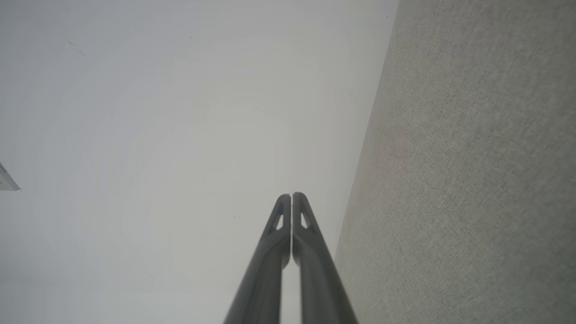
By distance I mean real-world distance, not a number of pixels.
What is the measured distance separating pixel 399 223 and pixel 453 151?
0.12 m

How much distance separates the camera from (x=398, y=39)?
0.29m

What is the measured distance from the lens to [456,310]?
170 mm

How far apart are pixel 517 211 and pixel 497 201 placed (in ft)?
0.04

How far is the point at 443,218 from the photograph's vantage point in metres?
0.19

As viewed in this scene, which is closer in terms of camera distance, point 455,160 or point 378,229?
point 455,160

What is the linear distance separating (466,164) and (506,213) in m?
0.04

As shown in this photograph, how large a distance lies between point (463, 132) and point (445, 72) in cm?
6.1

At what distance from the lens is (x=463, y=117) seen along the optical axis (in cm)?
16.6

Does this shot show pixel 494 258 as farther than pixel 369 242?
No

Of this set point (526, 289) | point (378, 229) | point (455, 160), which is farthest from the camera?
point (378, 229)

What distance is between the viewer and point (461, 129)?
6.63 inches

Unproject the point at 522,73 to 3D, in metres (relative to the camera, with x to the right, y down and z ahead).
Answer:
(0.137, -0.052, 0.122)

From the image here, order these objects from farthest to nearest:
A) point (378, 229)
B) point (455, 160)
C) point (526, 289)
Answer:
point (378, 229)
point (455, 160)
point (526, 289)

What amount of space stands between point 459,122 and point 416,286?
16.7cm

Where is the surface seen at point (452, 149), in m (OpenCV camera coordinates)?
(0.134, -0.011, 0.178)

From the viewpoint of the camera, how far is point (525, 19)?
11.9 cm

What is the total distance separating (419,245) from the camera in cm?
21.8

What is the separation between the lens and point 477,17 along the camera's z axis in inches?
6.08

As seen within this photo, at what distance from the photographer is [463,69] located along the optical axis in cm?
16.8

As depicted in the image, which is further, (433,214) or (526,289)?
(433,214)

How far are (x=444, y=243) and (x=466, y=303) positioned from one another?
0.04m

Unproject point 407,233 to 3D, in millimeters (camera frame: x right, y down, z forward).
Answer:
(132, 79, 242)
